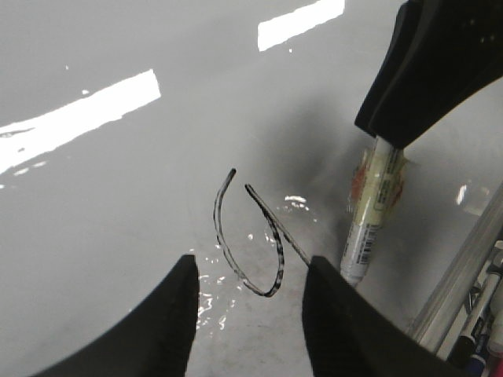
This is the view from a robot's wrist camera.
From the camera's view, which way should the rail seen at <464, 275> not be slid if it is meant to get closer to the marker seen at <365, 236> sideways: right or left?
Right

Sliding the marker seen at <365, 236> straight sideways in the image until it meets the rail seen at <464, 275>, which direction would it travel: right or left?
Right

